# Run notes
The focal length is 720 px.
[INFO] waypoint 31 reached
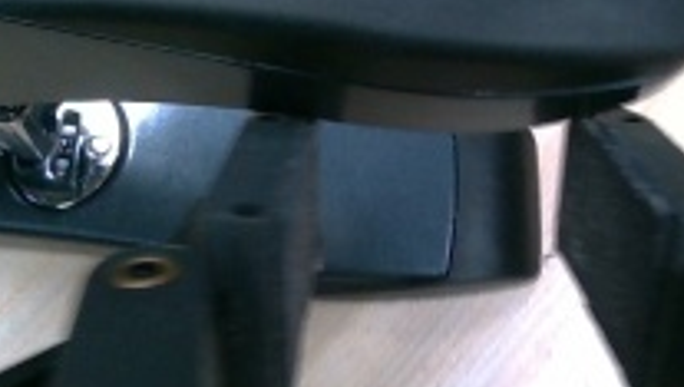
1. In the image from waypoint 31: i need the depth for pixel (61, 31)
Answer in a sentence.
Looking through the camera, pixel (61, 31) is about 9.5 cm away.
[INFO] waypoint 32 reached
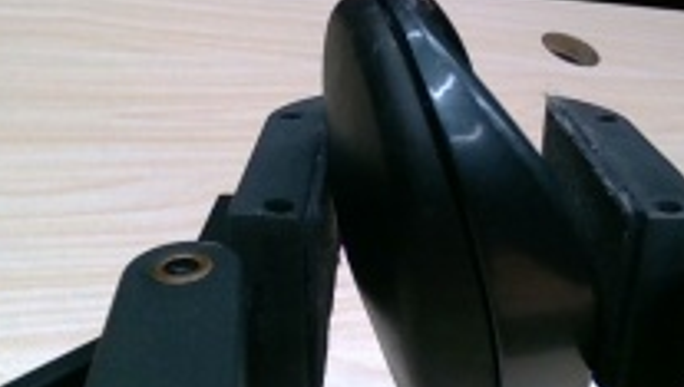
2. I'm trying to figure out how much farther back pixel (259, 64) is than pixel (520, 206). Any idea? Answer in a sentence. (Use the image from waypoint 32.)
Taking pixel (520, 206) as the reference, pixel (259, 64) is farther away by 36.5 cm.
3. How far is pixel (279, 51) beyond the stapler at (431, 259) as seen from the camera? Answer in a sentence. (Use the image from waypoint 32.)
With the stapler at (431, 259) set to zero depth, pixel (279, 51) sits at 37.8 cm.
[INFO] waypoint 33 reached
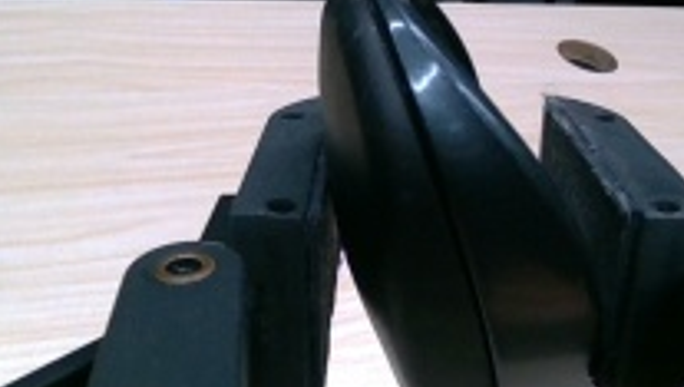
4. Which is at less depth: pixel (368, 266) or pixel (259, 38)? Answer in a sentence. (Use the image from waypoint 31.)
In the depth comparison of pixel (368, 266) and pixel (259, 38), the closer one is pixel (259, 38).
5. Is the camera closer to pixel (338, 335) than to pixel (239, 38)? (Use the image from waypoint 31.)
no
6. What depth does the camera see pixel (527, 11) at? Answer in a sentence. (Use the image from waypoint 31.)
The distance from the camera to pixel (527, 11) is 9.6 cm.
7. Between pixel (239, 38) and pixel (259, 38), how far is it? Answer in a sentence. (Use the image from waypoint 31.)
From pixel (259, 38) to pixel (239, 38) it is 0.3 cm.
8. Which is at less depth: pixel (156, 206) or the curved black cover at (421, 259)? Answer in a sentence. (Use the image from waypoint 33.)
Of pixel (156, 206) and the curved black cover at (421, 259), the one in front from the camera's view is the curved black cover at (421, 259).
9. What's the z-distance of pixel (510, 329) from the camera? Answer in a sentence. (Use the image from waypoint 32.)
The camera's distance to pixel (510, 329) comes out to 7.7 cm.
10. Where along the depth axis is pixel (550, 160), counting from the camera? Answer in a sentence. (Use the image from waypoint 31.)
The depth of pixel (550, 160) is 18.2 cm.
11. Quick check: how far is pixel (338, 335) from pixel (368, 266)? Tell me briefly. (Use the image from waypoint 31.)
Straight-line distance, pixel (338, 335) to pixel (368, 266): 1.8 cm.
